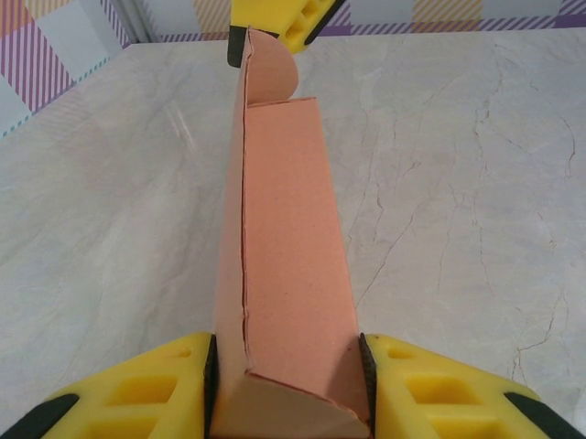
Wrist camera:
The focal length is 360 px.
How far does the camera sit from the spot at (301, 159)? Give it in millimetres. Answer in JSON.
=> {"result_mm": 140}
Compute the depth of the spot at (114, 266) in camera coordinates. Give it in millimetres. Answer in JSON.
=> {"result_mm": 261}
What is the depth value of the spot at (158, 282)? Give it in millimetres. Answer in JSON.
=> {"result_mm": 244}
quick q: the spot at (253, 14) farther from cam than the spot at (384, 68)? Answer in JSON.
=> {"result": false}
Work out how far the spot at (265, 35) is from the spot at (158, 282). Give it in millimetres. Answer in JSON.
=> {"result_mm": 171}
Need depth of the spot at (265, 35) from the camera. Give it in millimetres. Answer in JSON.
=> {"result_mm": 152}
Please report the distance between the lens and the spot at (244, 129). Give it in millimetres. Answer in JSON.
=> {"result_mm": 145}
